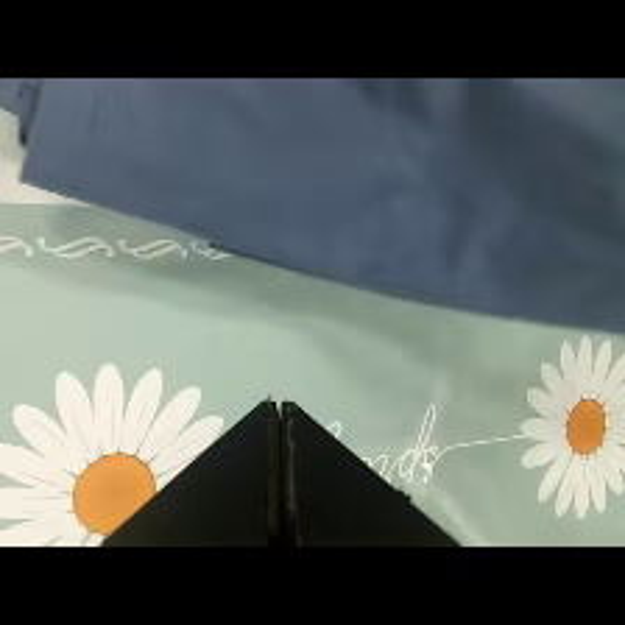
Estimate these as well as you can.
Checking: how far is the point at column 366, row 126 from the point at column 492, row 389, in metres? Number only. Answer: 0.173
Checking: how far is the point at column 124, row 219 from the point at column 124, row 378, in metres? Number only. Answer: 0.073
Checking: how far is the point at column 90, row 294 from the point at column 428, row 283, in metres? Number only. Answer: 0.189
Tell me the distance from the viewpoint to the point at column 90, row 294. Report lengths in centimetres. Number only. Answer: 29.9
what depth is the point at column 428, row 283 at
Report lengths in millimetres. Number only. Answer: 384
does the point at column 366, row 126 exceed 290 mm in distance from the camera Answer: yes
